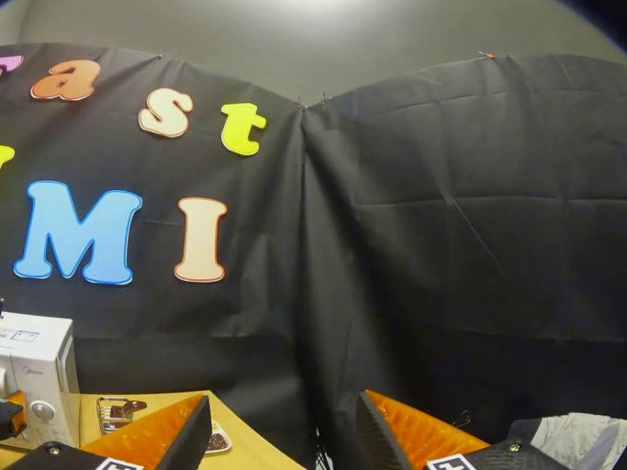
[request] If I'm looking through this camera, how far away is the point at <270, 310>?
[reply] That's 38.1 inches.
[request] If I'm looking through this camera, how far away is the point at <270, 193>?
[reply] That's 42.9 inches.
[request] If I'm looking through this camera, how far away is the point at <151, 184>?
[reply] That's 31.4 inches.
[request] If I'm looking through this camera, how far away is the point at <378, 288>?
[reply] That's 34.1 inches.
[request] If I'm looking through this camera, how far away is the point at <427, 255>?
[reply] That's 30.4 inches.
